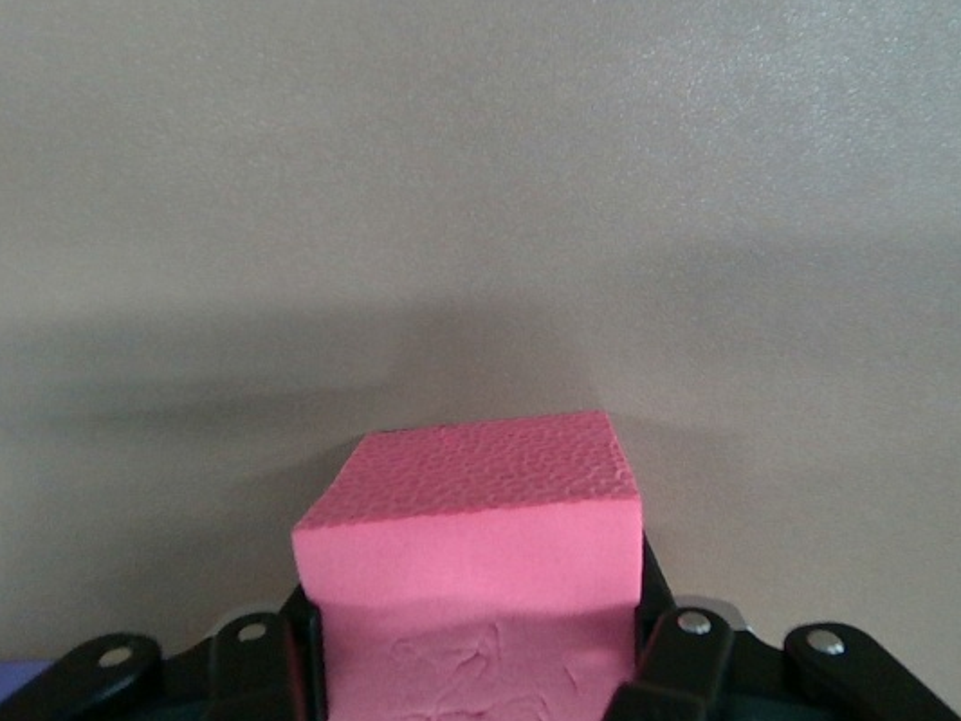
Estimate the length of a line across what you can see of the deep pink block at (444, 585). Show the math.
Physical size ≈ 5.8 cm
Opposite edges: (311, 598), (641, 566)
Size in the image = √((641 − 311)² + (598 − 566)²) = 332 px
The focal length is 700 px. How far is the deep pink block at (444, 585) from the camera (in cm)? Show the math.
Distance = focal length × physical size / size in the image = 700 × 5.8 / 332 = 12.2 cm
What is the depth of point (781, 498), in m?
0.177
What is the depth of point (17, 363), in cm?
17.5
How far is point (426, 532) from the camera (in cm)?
11.6
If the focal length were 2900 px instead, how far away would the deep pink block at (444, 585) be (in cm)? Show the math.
Distance = focal length × physical size / size in the image = 2900 × 5.8 / 332 = 50.7 cm
